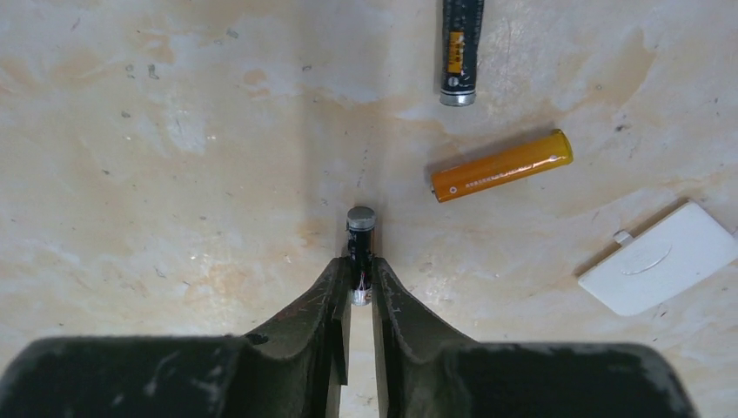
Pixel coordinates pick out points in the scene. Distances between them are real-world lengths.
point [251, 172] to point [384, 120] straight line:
4.9 cm
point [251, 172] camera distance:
13.1 cm
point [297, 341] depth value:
7.0 cm
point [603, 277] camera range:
14.8 cm
